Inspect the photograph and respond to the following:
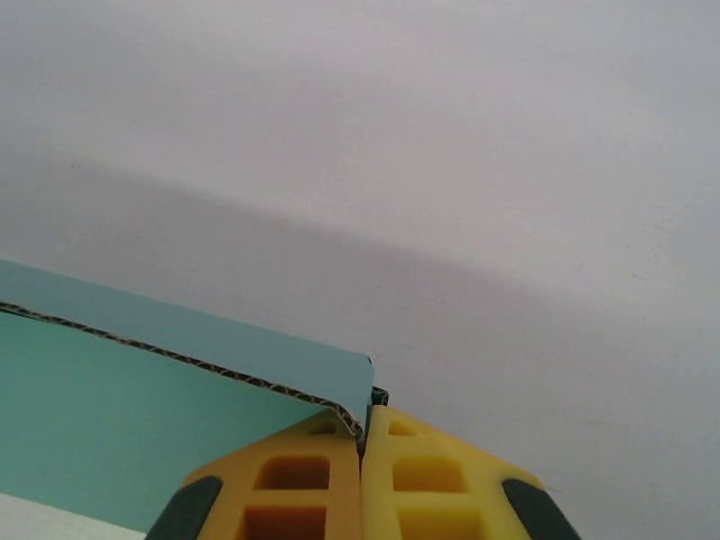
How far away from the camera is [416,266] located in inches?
9.08

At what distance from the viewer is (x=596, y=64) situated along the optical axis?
0.276 metres

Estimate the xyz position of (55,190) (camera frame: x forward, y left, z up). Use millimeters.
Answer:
(255, 180, 46)

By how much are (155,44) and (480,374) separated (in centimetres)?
29.5

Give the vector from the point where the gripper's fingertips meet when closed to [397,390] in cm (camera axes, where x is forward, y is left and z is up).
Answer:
(11.4, -1.6, -2.2)

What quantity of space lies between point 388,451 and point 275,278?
0.168m

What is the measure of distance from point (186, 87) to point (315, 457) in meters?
0.277

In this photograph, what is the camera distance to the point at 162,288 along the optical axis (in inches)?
9.09

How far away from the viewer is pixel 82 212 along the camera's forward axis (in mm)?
250

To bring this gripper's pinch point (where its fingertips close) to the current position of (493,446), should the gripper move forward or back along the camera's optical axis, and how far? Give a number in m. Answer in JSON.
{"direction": "forward", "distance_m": 0.104}

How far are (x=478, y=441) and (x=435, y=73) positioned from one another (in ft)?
0.712

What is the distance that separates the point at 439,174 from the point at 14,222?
24.5cm

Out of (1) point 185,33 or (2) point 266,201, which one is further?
(1) point 185,33

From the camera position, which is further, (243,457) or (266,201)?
(266,201)

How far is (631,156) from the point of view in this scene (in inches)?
9.87

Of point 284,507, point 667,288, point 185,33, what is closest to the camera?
point 284,507

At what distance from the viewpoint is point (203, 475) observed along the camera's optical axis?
6.6 centimetres

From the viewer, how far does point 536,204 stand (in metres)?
0.242

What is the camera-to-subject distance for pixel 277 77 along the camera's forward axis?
0.922 ft

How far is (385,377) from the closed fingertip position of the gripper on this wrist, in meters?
0.118

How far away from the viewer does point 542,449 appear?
0.197 meters

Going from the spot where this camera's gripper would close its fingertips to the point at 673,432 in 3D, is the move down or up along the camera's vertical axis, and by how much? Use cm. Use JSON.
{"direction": "down", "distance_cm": 3.8}

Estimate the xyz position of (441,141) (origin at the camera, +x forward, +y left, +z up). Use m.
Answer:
(0.259, -0.047, 0.076)

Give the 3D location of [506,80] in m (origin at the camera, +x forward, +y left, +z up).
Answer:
(0.273, -0.090, 0.118)

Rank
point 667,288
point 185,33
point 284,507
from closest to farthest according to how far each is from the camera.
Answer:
point 284,507, point 667,288, point 185,33

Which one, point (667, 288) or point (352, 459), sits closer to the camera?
point (352, 459)
